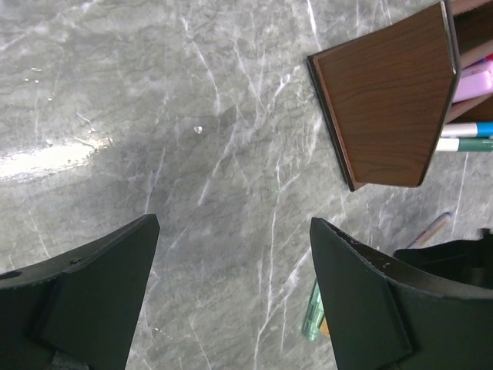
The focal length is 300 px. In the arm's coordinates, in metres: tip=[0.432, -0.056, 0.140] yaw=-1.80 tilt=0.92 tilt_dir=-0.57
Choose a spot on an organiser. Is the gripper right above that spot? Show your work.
Organiser: pixel (386, 84)
Where the gripper would land: (182, 202)
Error right in the picture ≈ 0.141 m
Error up in the picture ≈ 0.096 m
Picture right, in the arm's axes = (cos(yaw), sin(yaw)) = (cos(-1.80), sin(-1.80)) = (-0.227, -0.974)
Picture up, in the arm's axes = (-sin(yaw), cos(yaw)) = (0.974, -0.227)
Move = error right × picture right + error up × picture up = 0.141 × (-0.227, -0.974) + 0.096 × (0.974, -0.227) = (0.061, -0.159) m
Goal = tip + move = (0.432, -0.056) + (0.061, -0.159) = (0.493, -0.215) m
Length of the move = √(0.061² + (-0.159)²) = 0.170 m
Lined up (within 0.02 m)? 0.170 ≥ 0.02, so no
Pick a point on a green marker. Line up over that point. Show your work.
Green marker: pixel (463, 144)
Where the gripper would land: (182, 202)
Error right in the picture ≈ 0.249 m
Error up in the picture ≈ 0.055 m
Picture right, in the arm's axes = (cos(yaw), sin(yaw)) = (cos(-1.80), sin(-1.80)) = (-0.227, -0.974)
Picture up, in the arm's axes = (-sin(yaw), cos(yaw)) = (0.974, -0.227)
Move = error right × picture right + error up × picture up = 0.249 × (-0.227, -0.974) + 0.055 × (0.974, -0.227) = (-0.003, -0.255) m
Goal = tip + move = (0.432, -0.056) + (-0.003, -0.255) = (0.429, -0.311) m
Length of the move = √((-0.003)² + (-0.255)²) = 0.255 m
Lined up before the move (within 0.02 m)? 0.255 ≥ 0.02, so no
